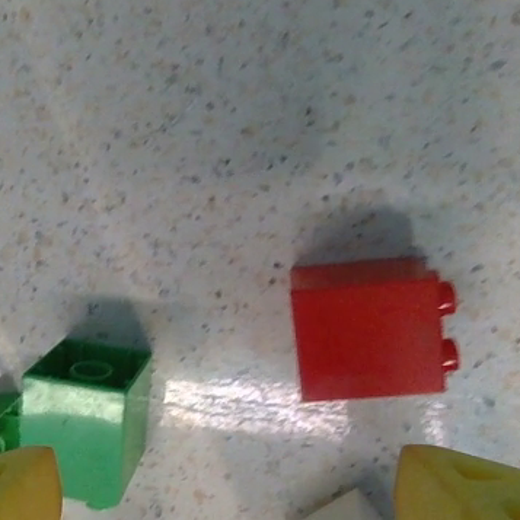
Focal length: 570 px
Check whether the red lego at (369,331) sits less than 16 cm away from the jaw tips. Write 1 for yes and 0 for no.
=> 1
